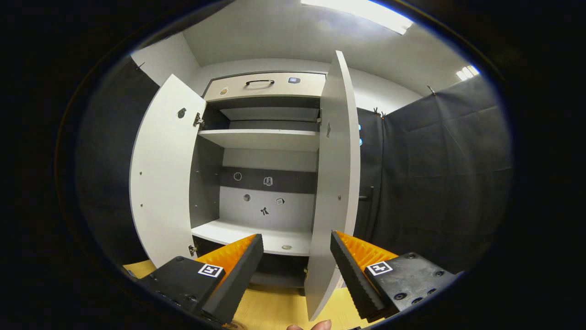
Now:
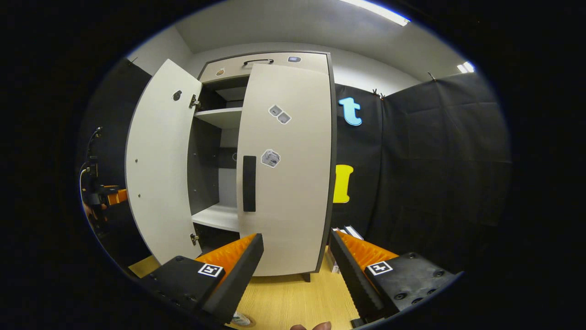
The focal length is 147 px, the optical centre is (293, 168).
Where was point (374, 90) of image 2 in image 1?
[375, 109]
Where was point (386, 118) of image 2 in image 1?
[387, 137]
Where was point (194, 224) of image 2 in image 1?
[193, 237]
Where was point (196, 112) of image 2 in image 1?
[199, 131]
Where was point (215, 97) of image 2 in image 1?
[219, 116]
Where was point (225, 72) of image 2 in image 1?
[228, 92]
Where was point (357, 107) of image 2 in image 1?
[358, 127]
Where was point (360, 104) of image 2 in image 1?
[360, 124]
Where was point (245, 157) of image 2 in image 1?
moved
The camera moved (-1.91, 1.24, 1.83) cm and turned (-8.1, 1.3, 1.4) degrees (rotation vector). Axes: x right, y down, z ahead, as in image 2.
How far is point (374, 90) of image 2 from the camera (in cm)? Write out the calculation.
Match in image 1: (375, 109)
Lens distortion: too large to triangulate
Depth ≈ 107.1 cm
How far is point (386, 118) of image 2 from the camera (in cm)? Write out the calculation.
Match in image 1: (387, 137)
Lens distortion: too large to triangulate
Depth ≈ 99.5 cm
